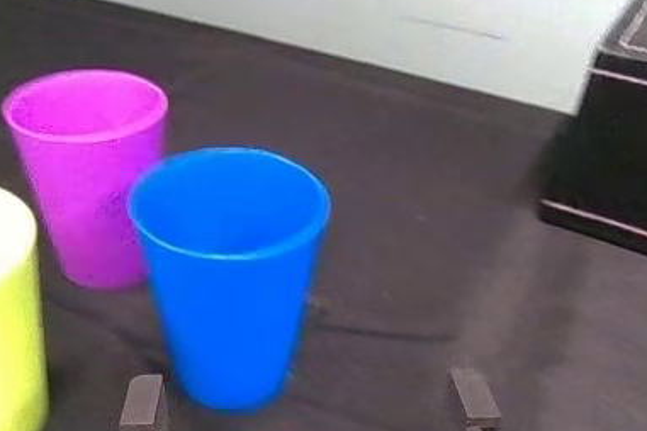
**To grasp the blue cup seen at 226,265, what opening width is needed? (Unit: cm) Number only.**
5.5

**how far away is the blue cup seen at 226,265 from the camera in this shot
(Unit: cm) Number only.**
19.3

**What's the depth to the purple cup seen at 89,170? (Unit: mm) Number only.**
253

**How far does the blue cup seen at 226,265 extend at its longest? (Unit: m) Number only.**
0.092

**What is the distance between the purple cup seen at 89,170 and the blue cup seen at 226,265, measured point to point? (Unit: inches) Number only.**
3.5

